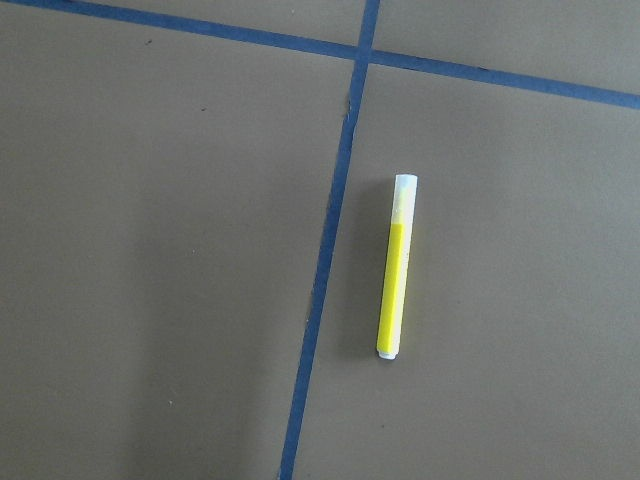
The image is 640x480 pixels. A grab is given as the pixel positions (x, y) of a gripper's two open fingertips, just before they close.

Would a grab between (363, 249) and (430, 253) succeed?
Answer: Yes

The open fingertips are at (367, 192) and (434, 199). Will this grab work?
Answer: No

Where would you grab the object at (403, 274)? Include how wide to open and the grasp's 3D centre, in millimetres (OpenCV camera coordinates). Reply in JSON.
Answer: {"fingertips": [[369, 263], [420, 268]], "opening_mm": 38, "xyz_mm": [54, 20, 337]}

